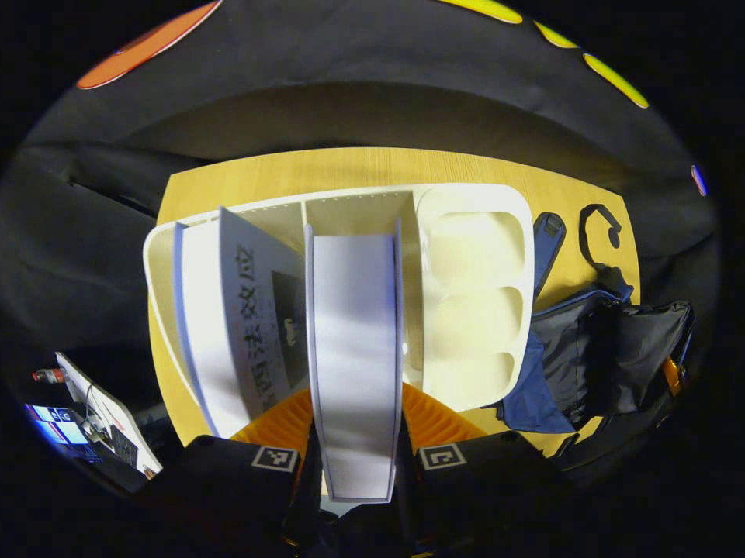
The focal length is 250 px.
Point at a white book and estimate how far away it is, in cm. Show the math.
Location: (353, 277)
Edges: (309, 364), (402, 362)
Size in the image = sqrt((402 - 309)^2 + (364 - 362)^2) = 93 px
Real size ≈ 4.0 cm
Distance from the camera = focal length * real size / size in the image = 250 * 4.0 / 93 = 10.8 cm
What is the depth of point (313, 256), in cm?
10.4
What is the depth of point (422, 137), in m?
0.322
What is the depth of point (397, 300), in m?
0.103
